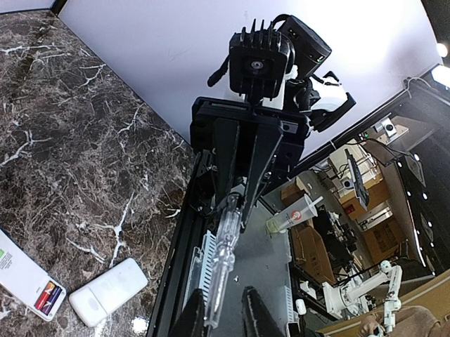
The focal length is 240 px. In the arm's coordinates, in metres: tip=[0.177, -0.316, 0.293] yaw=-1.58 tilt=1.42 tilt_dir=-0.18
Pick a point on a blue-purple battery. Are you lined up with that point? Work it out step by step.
Blue-purple battery: pixel (50, 302)
Where the gripper would land if lowered straight down: (57, 332)
Error right in the picture ≈ -0.023 m
Error up in the picture ≈ 0.033 m
Picture right, in the arm's axes = (cos(yaw), sin(yaw)) = (cos(-1.58), sin(-1.58)) = (-0.009, -1.000)
Picture up, in the arm's axes = (-sin(yaw), cos(yaw)) = (1.000, -0.009)
Move = error right × picture right + error up × picture up = -0.023 × (-0.009, -1.000) + 0.033 × (1.000, -0.009) = (0.033, 0.023) m
New position = tip + move = (0.177, -0.316) + (0.033, 0.023) = (0.210, -0.293) m
Length of the move = √(0.033² + 0.023²) = 0.040 m
Lined up (within 0.02 m)? 0.040 ≥ 0.02, so no
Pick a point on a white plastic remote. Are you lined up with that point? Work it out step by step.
White plastic remote: pixel (105, 294)
Where the gripper would land if lowered straight down: (57, 332)
Error right in the picture ≈ 0.046 m
Error up in the picture ≈ 0.078 m
Picture right, in the arm's axes = (cos(yaw), sin(yaw)) = (cos(-1.58), sin(-1.58)) = (-0.009, -1.000)
Picture up, in the arm's axes = (-sin(yaw), cos(yaw)) = (1.000, -0.009)
Move = error right × picture right + error up × picture up = 0.046 × (-0.009, -1.000) + 0.078 × (1.000, -0.009) = (0.078, -0.047) m
New position = tip + move = (0.177, -0.316) + (0.078, -0.047) = (0.255, -0.363) m
Length of the move = √(0.078² + (-0.047)²) = 0.091 m
Lined up (within 0.02 m)? 0.091 ≥ 0.02, so no
